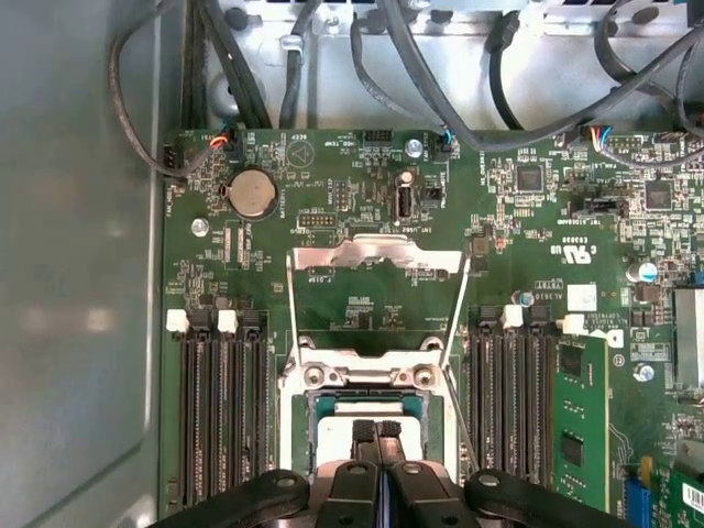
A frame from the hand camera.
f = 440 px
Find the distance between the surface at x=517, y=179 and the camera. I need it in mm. 193 mm.
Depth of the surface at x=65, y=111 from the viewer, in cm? 13.0 cm.
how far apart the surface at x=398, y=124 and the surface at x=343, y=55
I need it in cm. 4.4 cm.
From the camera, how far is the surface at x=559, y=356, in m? 0.178 m.
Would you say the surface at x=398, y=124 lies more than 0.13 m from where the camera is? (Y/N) Y.
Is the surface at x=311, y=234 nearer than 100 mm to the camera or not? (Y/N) N.
